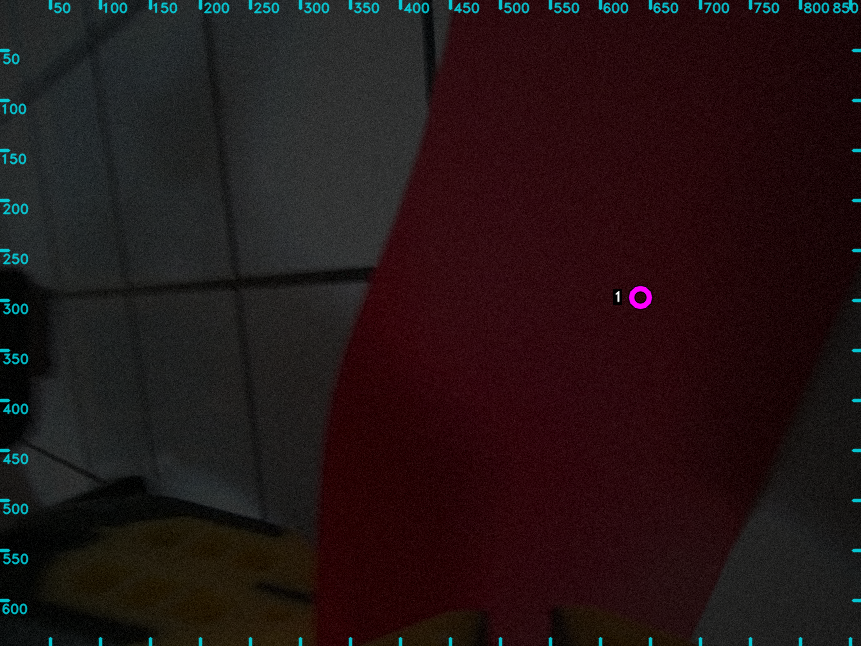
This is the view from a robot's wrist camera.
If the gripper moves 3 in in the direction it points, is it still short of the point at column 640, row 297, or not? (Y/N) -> N
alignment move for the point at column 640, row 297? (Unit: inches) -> Jog 0.8 in right and 1.5 in up.
